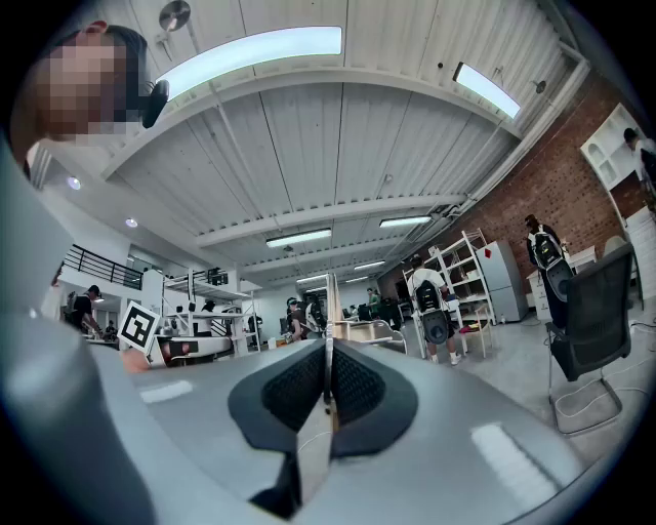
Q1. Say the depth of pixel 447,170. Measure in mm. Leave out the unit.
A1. 2071

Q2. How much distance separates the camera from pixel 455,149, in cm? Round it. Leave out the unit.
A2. 162

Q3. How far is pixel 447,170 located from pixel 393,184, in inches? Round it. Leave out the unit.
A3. 42

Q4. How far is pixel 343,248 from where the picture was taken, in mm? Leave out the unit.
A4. 4383

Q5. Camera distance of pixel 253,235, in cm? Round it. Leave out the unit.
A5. 283

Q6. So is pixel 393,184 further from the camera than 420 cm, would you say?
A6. no

